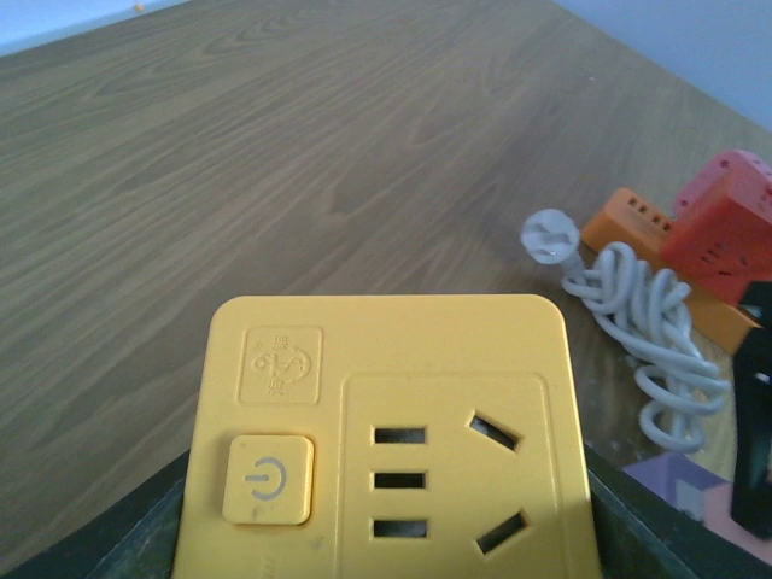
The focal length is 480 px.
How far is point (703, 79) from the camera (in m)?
0.65
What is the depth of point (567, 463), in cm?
6.8
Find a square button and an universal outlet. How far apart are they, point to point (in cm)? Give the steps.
Square button: at (269, 467), depth: about 6.7 cm
Universal outlet: at (381, 437), depth: about 7.1 cm
Offset in the image plane: about 1.6 cm
Depth offset = 7.1 - 6.7 = 0.4 cm
Straight-line distance = sqrt(offset in the image plane^2 + depth offset^2) = sqrt(1.6^2 + 0.4^2) = 1.6 cm
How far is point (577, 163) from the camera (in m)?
0.43
